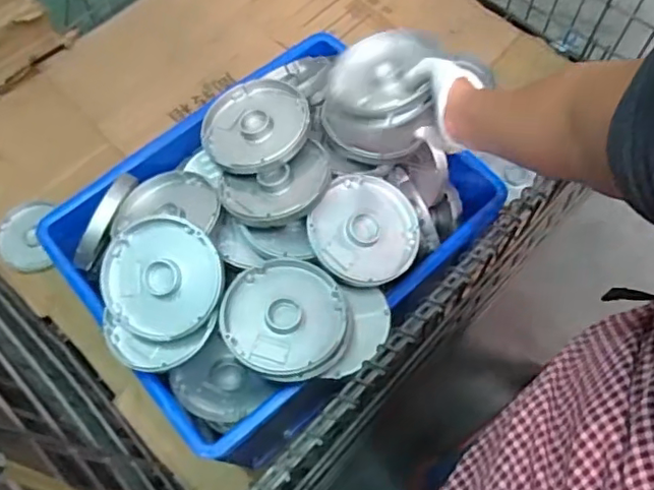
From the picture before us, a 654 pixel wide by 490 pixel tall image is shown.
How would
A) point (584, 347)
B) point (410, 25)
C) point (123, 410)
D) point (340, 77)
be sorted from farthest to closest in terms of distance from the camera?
1. point (410, 25)
2. point (123, 410)
3. point (340, 77)
4. point (584, 347)

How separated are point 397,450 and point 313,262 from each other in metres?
0.619

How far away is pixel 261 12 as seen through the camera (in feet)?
4.283

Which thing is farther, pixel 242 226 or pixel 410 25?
pixel 410 25

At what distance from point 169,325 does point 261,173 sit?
0.214m

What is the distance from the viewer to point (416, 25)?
4.405 ft

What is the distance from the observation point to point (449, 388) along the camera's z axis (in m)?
1.132

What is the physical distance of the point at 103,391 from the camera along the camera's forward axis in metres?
0.980

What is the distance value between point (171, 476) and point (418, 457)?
0.493 meters

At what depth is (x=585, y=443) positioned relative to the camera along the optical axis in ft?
1.189

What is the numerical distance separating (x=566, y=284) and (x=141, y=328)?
842 mm

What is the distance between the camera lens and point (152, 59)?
126.5 centimetres

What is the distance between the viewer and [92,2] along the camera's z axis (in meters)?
1.288

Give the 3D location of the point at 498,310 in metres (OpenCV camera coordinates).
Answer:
(0.350, 0.133, 1.178)

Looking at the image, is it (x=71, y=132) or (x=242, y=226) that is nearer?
(x=242, y=226)

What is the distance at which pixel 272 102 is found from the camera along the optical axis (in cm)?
78.4

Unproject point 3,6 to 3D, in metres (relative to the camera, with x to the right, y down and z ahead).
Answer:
(-0.584, -0.432, 1.125)

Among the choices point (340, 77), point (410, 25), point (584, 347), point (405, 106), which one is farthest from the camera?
point (410, 25)

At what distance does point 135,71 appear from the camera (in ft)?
4.147

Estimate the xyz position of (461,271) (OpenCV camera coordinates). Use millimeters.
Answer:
(161, 32, 696)

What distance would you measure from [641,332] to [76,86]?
118.4 cm

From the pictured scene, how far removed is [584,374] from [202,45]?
1.103m

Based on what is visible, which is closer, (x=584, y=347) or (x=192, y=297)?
(x=584, y=347)
